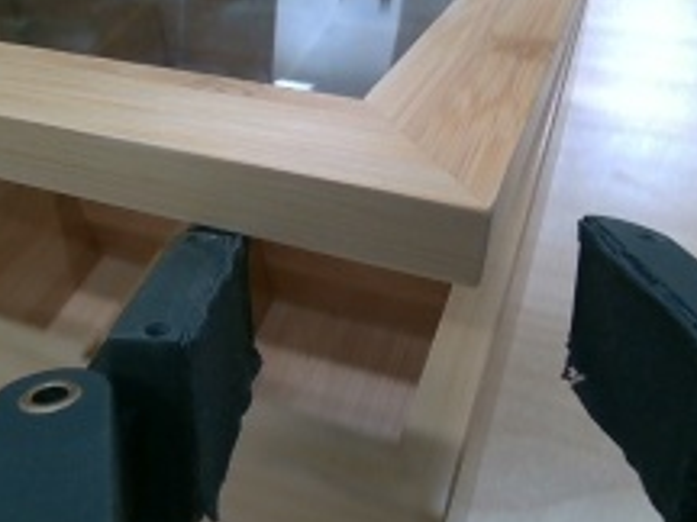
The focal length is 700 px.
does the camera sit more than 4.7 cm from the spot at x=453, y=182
Yes.

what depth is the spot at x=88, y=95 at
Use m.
0.098 m.

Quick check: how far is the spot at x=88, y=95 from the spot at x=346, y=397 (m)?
0.144 m.

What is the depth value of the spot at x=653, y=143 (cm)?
29.1 cm.

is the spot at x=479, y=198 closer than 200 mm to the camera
Yes.

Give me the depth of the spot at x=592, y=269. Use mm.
93 mm.

